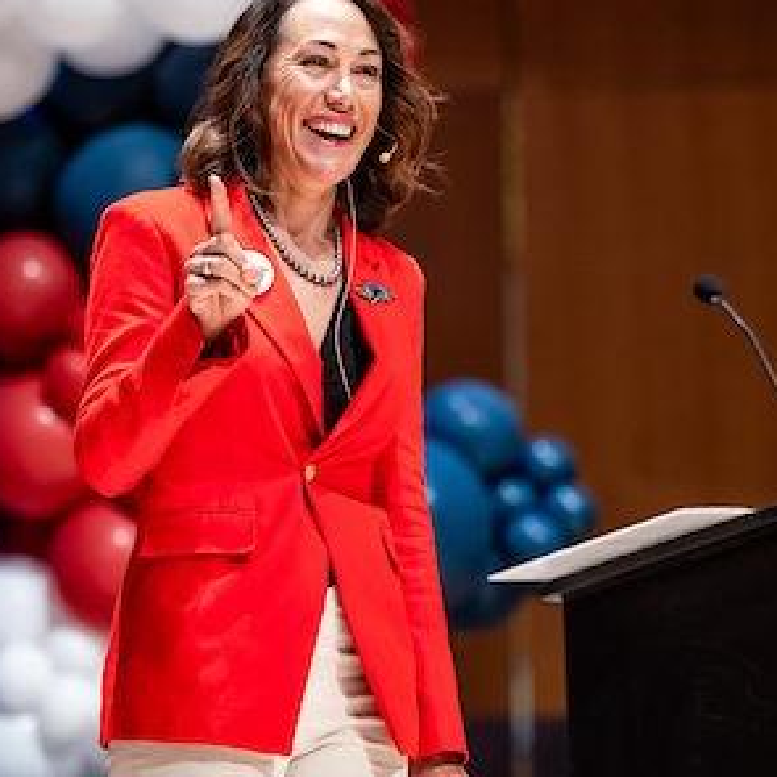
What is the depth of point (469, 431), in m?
11.08
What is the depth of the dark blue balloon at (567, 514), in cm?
1120.3
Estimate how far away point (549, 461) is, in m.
11.27
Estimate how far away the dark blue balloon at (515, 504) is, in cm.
1105.5
